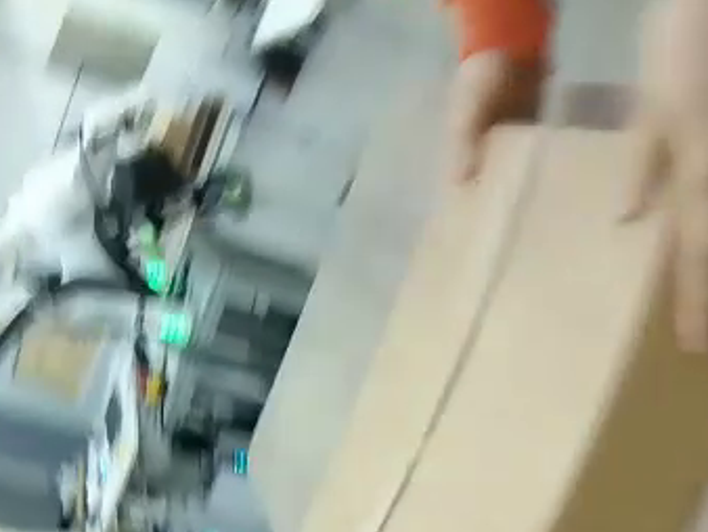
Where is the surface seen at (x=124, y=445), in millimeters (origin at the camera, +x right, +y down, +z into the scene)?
(-748, 583, 2360)

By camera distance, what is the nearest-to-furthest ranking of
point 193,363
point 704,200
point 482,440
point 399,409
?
point 704,200
point 482,440
point 399,409
point 193,363

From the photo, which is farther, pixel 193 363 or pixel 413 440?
pixel 193 363

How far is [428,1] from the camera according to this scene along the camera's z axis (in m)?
3.278

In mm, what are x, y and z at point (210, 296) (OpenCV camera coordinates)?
(-422, 87, 2215)

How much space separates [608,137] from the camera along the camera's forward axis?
0.399 metres

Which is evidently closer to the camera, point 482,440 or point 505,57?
point 482,440

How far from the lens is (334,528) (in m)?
0.510

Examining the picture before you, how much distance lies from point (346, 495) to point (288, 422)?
1.493 ft

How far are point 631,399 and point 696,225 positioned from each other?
8.7cm

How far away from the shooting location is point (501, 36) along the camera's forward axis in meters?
0.535

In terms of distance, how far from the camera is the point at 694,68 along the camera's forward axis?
1.045 ft

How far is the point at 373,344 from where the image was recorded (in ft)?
2.670

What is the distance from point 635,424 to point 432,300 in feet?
0.642

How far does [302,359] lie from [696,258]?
2.309 ft

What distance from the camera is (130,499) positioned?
225.8 centimetres

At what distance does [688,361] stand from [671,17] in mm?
164

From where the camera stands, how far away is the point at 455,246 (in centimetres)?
51.1

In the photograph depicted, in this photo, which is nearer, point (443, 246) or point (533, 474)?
point (533, 474)

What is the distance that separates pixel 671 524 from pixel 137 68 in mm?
5363

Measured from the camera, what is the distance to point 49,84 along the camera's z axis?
500.9 cm

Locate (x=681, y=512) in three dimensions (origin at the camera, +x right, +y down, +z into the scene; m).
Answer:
(0.183, 0.127, 0.374)

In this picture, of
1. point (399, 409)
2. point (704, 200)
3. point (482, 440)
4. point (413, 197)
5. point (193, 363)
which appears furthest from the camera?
point (193, 363)
